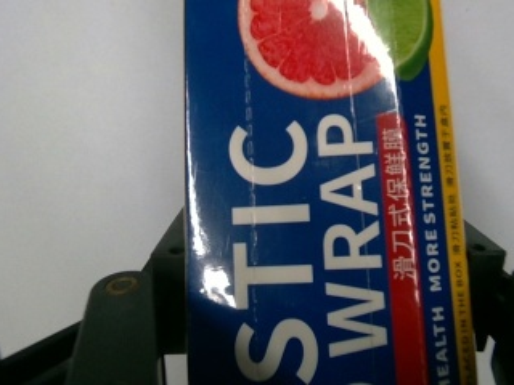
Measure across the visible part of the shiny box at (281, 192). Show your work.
Real span: about 4.6 cm
Endpoints: (187, 193), (457, 191)
Apparent span = sqrt((457 - 187)^2 + (193 - 191)^2) = 270 px
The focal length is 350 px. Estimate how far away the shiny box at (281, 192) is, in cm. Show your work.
Depth = focal length * real span / apparent span = 350 * 4.6 / 270 = 6.0 cm
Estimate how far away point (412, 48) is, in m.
0.060
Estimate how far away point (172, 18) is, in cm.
12.8
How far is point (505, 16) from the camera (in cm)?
13.0
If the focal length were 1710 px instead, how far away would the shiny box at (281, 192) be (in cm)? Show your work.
Depth = focal length * real span / apparent span = 1710 * 4.6 / 270 = 29.1 cm
